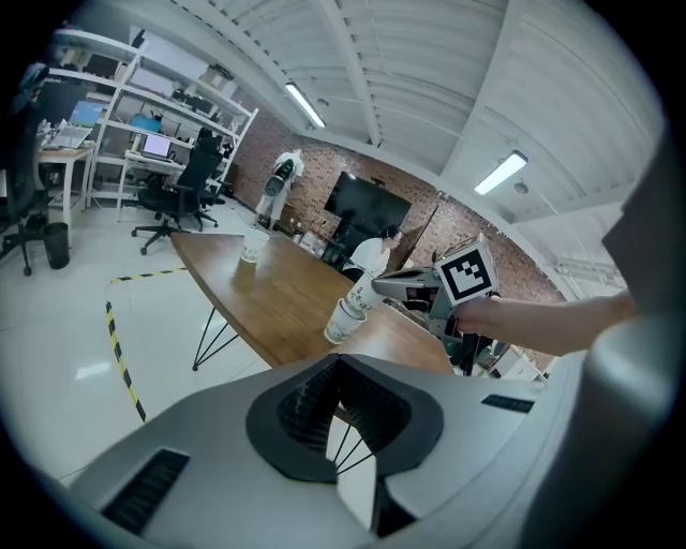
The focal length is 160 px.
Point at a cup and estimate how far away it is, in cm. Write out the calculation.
Location: (341, 325)
Edges: (332, 317), (353, 332)
Apparent span = √((353 − 332)² + (332 − 317)²) = 26 px
Physical span ≈ 5.6 cm
Depth = focal length × physical span ÷ apparent span = 160 × 5.6 ÷ 26 = 34.5 cm
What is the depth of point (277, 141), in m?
3.568
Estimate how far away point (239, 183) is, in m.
4.054
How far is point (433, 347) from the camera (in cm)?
58.5
